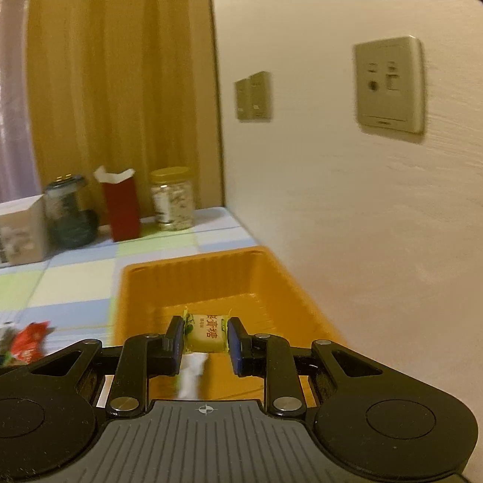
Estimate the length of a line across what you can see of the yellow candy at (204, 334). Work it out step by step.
Actual size ~ 2.0 cm
Edges: (204, 352), (206, 314)
Size in pixels = sqrt((206 - 204)**2 + (352 - 314)**2) = 38 px
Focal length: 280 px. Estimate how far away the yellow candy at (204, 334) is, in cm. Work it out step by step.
Distance = focal length * actual size / size in pixels = 280 * 2.0 / 38 = 14.7 cm
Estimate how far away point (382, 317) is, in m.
0.24
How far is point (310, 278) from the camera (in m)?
0.39
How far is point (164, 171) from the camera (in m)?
0.64
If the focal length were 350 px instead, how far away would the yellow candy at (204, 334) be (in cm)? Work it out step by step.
Distance = focal length * actual size / size in pixels = 350 * 2.0 / 38 = 18.4 cm
